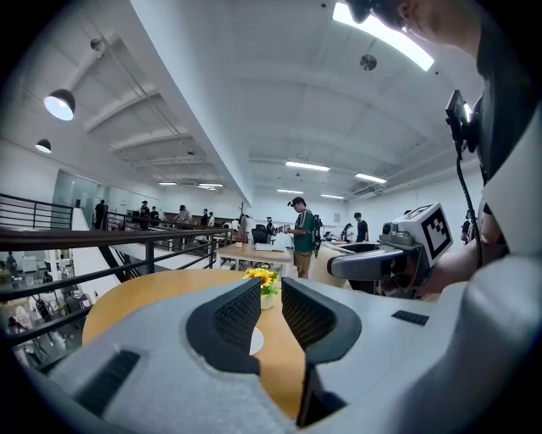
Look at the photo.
Give me the depth of the spot at pixel (348, 200). -> 20.8 feet
Calculate the distance from the spot at pixel (275, 171) to the spot at pixel (192, 173). -> 12.7 feet
Depth of the spot at pixel (341, 182) from the viewer? -> 18.1 feet
When you look at this picture and think about how far things are from the camera, which would you say is nearer, the spot at pixel (337, 158) or the spot at pixel (192, 173)? -> The spot at pixel (337, 158)
Can you tell how far the spot at pixel (348, 165) is from the camera? -> 13.7 feet
which of the spot at pixel (275, 171) and the spot at pixel (351, 109) does the camera see from farther away -> The spot at pixel (275, 171)
